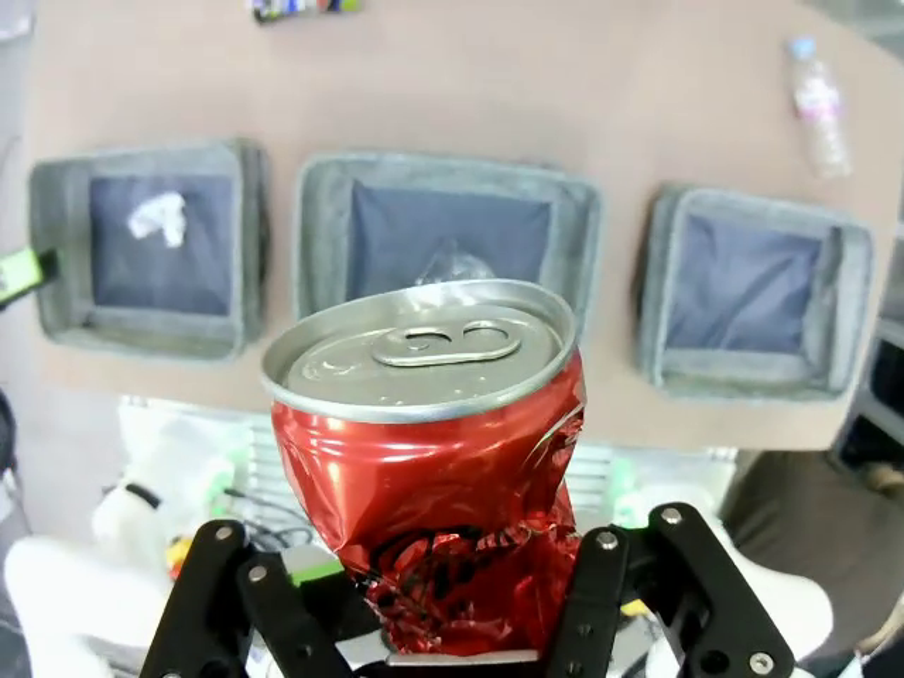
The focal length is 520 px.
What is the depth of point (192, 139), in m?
0.491
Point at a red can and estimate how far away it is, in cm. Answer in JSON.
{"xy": [428, 408], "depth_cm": 10.0}
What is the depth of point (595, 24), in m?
0.454
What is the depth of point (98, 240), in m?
0.521
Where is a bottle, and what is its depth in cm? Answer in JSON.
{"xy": [817, 98], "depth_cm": 43.0}
